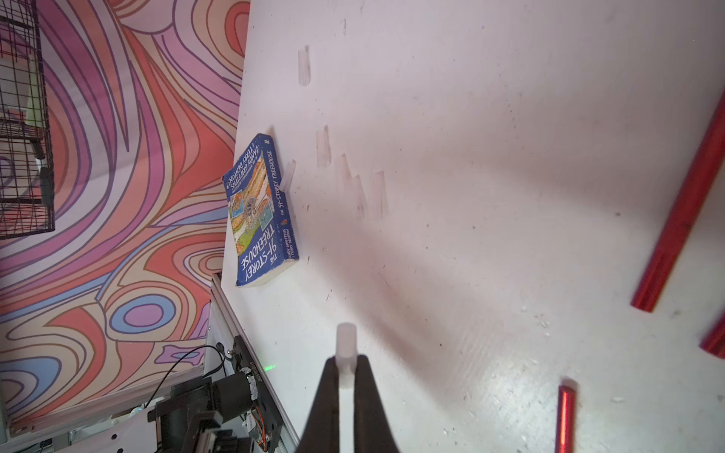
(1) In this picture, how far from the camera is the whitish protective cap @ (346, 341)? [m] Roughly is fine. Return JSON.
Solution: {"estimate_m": 0.09}
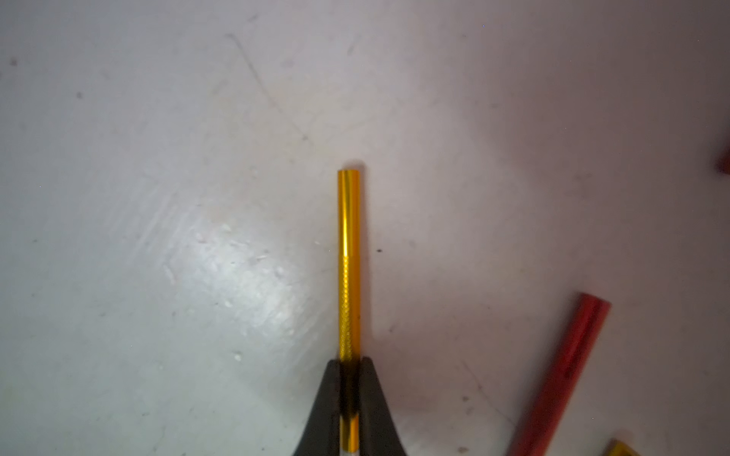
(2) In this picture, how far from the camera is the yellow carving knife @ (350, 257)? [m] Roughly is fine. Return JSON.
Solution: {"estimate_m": 0.09}
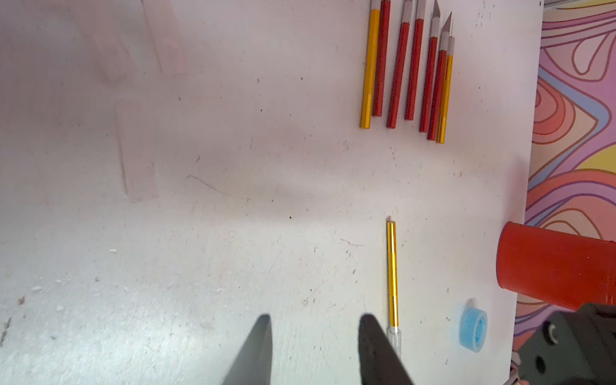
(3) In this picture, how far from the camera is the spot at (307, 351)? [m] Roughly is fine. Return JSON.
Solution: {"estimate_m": 0.25}
